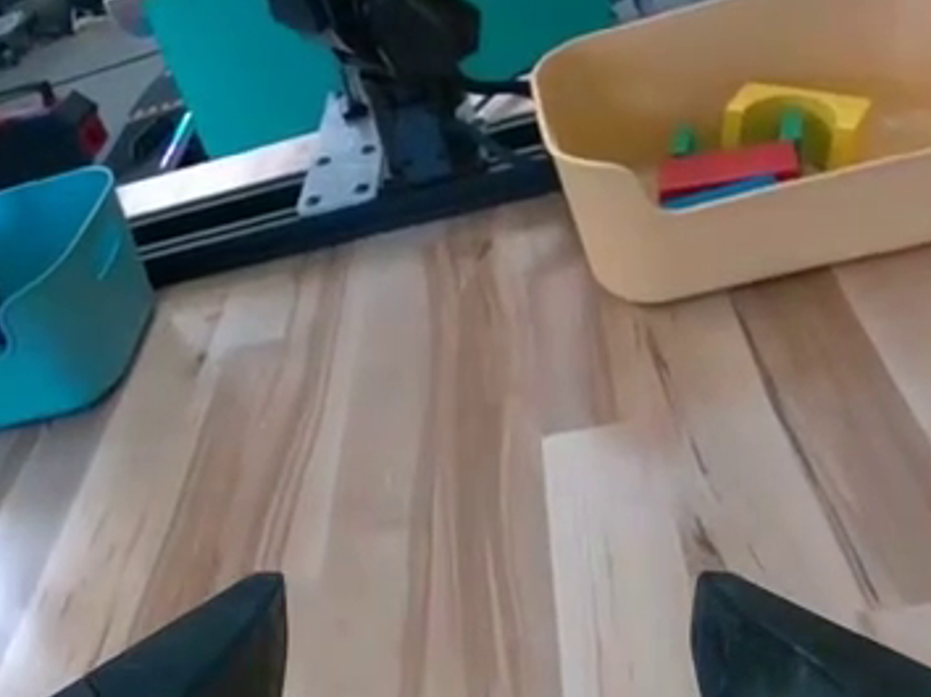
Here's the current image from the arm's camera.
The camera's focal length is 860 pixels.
To line the hand up with the red block, how far left or right, and how far up or down? Reply in plain English.
12 cm to the right and 5 cm up to line up with the red block.
Along the gripper's axis, how far is the yellow bin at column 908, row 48 ahead of the jaws? Tell me briefly.
The yellow bin: 35 cm.
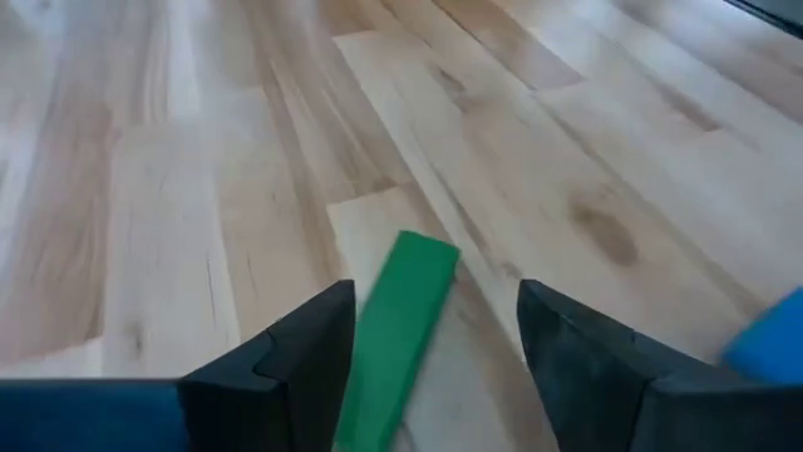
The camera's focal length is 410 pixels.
To line the hand up with the green block at column 397, row 322, how far left or right, and how far up or down? Reply in plain English.
1 cm to the left and 2 cm down to line up with the green block at column 397, row 322.
Along the gripper's axis, how far is the green block at column 397, row 322 ahead of the jaws? Tell me briefly.
The green block at column 397, row 322: 2 cm.
